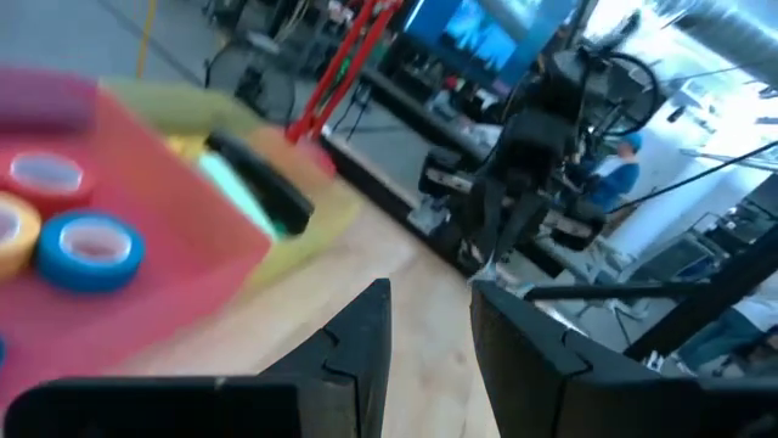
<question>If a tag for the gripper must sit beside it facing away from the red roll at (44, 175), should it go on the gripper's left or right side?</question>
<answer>Right.</answer>
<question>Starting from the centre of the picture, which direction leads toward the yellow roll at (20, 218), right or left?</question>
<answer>Left.</answer>
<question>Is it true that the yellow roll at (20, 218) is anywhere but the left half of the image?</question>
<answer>No.</answer>
